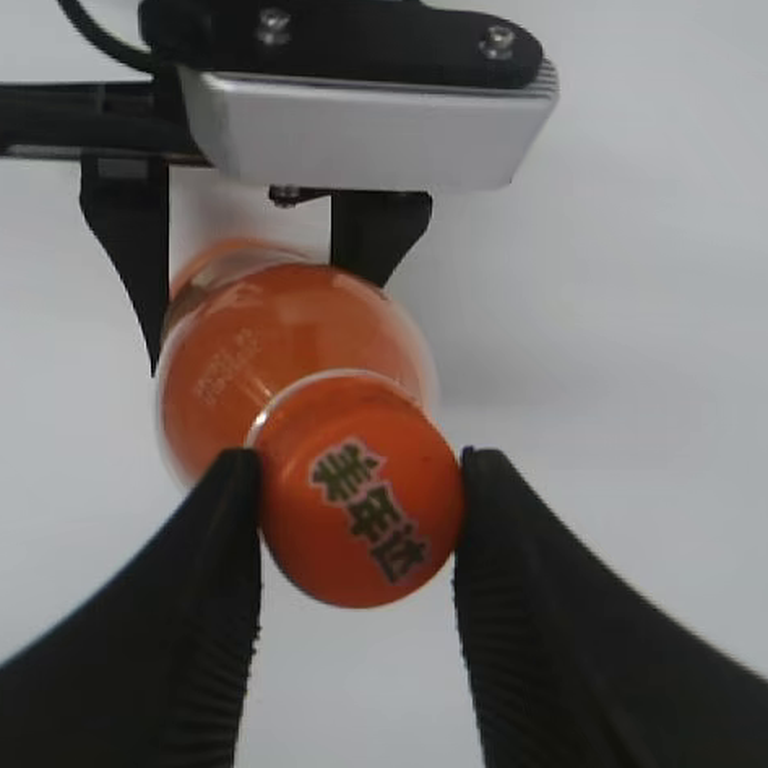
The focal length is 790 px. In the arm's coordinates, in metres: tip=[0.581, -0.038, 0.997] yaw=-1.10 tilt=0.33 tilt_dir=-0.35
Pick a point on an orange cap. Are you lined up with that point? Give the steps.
Orange cap: pixel (361, 509)
Going straight down, the gripper lands at: (362, 515)
Offset right in the picture ≈ -0.003 m
Offset up in the picture ≈ 0.005 m
Picture right, in the arm's axes = (cos(yaw), sin(yaw)) = (cos(-1.10), sin(-1.10)) = (0.454, -0.891)
Picture up, in the arm's axes = (-sin(yaw), cos(yaw)) = (0.891, 0.454)
Move = offset right * picture right + offset up * picture up = -0.003 * (0.454, -0.891) + 0.005 * (0.891, 0.454) = (0.003, 0.005) m
Target = tip + move = (0.581, -0.038) + (0.003, 0.005) = (0.584, -0.033) m
Distance to move = sqrt(0.003^2 + 0.005^2) = 0.006 m
Lined up (within 0.02 m)? 0.006 < 0.02, so yes
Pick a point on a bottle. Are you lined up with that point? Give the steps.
Bottle: pixel (293, 361)
Going straight down, the gripper lands at: (362, 515)
Offset right in the picture ≈ -0.005 m
Offset up in the picture ≈ 0.018 m
Picture right, in the arm's axes = (cos(yaw), sin(yaw)) = (cos(-1.10), sin(-1.10)) = (0.454, -0.891)
Picture up, in the arm's axes = (-sin(yaw), cos(yaw)) = (0.891, 0.454)
Move = offset right * picture right + offset up * picture up = -0.005 * (0.454, -0.891) + 0.018 * (0.891, 0.454) = (0.014, 0.013) m
Target = tip + move = (0.581, -0.038) + (0.014, 0.013) = (0.595, -0.025) m
Distance to move = sqrt(0.014^2 + 0.013^2) = 0.019 m
Lined up (within 0.02 m)? 0.019 < 0.02, so yes
